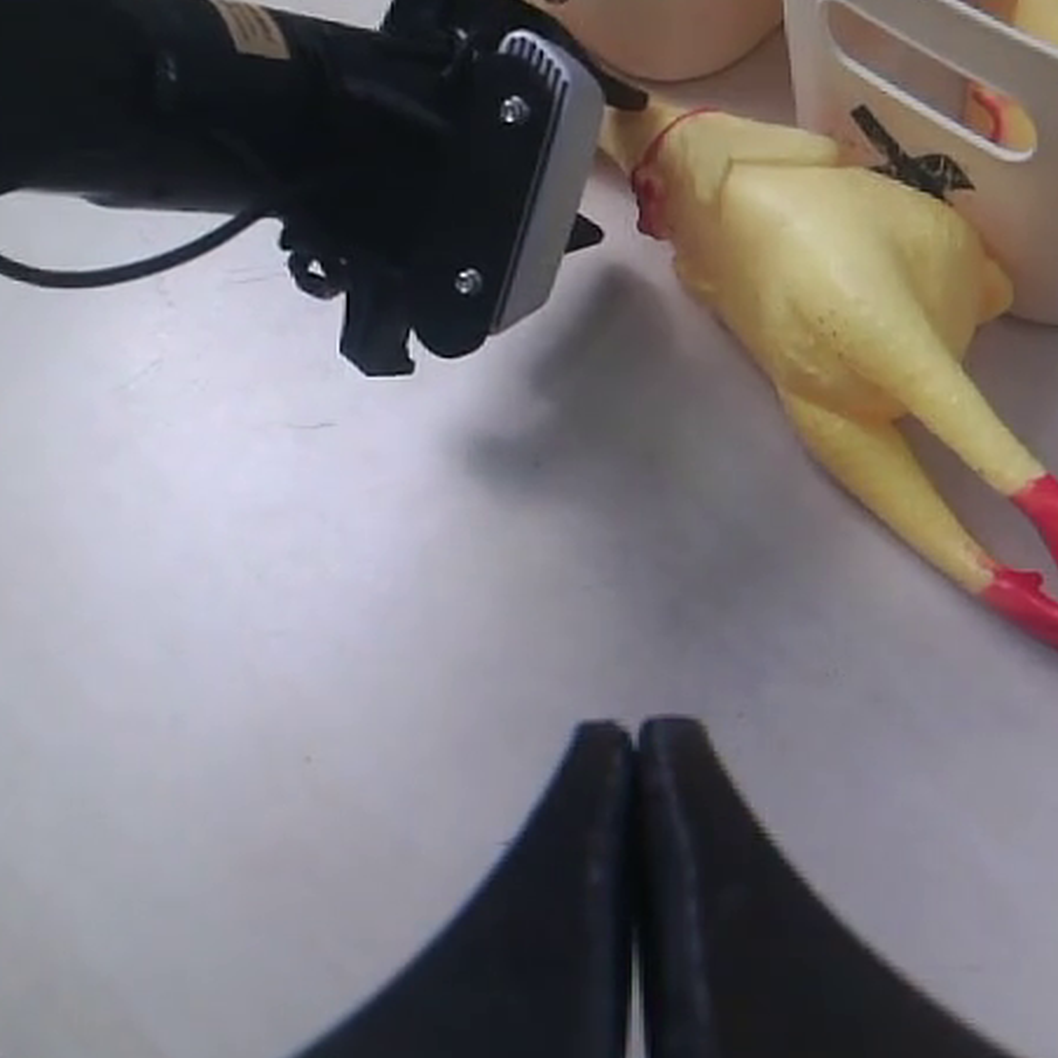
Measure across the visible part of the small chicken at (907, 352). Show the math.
True size ~ 8.6 cm
Edges: (800, 434), (1005, 278)
Apparent size = sqrt((1005 - 800)**2 + (434 - 278)**2) = 258 px
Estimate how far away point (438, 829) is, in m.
0.390
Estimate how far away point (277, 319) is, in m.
0.482
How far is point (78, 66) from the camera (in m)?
0.247
